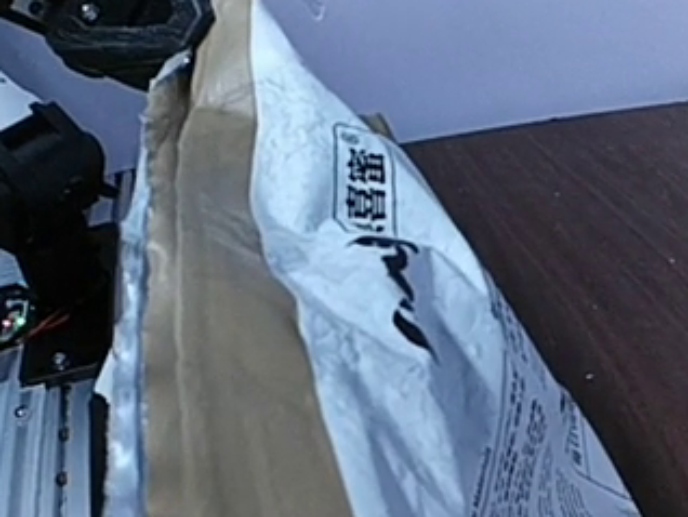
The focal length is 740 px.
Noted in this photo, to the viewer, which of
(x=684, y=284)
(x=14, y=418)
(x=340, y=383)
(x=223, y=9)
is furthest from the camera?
(x=684, y=284)

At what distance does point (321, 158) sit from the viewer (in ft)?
0.540

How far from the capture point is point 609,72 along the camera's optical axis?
0.807 metres

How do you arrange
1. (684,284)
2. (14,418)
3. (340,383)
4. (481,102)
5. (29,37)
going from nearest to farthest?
1. (340,383)
2. (14,418)
3. (684,284)
4. (29,37)
5. (481,102)

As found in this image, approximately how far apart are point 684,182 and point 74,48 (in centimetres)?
55.5

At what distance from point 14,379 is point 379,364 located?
0.458 m

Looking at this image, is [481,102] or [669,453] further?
[481,102]

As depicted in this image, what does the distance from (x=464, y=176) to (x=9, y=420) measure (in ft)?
1.434

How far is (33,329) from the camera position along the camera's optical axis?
1.718 ft

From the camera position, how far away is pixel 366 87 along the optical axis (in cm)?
74.9

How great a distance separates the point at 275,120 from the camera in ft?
0.580

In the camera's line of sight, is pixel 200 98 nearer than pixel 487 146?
Yes

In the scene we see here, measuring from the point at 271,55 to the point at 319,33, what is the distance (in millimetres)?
535

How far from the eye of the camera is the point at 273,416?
0.325ft

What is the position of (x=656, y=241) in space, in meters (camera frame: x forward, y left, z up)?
(0.550, -0.248, 0.016)

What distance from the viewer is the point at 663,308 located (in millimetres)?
481

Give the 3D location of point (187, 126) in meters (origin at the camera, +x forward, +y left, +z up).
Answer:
(0.184, 0.041, 0.034)

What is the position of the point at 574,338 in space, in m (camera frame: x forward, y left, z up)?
(0.468, -0.152, -0.053)

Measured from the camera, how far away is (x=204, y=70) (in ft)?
0.681

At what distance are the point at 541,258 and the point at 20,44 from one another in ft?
1.700

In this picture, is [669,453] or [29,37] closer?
[669,453]

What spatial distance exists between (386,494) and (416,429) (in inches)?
0.58

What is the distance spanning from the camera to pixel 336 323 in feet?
0.396
